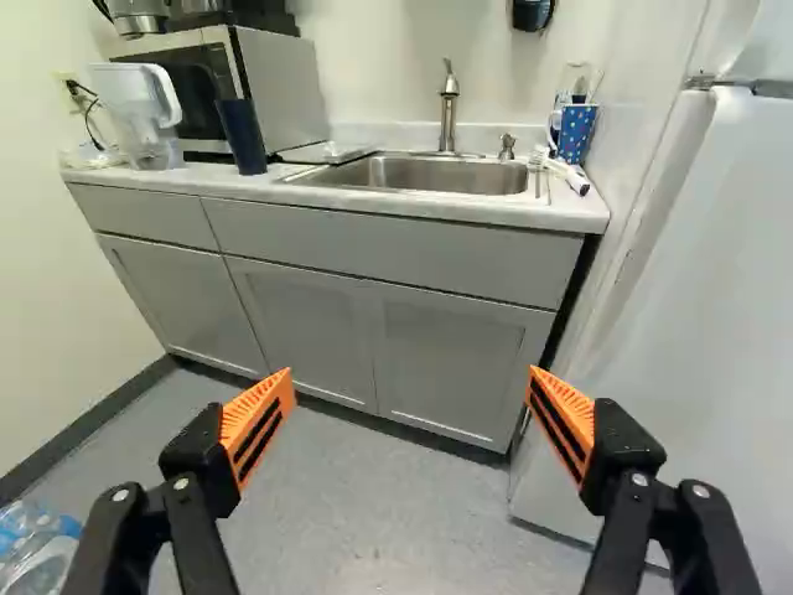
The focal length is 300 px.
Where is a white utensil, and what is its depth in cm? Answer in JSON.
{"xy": [570, 179], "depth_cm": 62.0}
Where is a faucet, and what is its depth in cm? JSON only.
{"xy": [449, 105], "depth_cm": 90.8}
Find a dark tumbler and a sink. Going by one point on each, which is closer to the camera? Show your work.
Dark tumbler: at (240, 134), depth ≈ 70.4 cm
Sink: at (421, 176), depth ≈ 95.1 cm
Depths: 70.4 < 95.1
Closer: dark tumbler
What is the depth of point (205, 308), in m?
0.990
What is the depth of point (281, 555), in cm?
73.2
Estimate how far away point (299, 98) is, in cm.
95.5
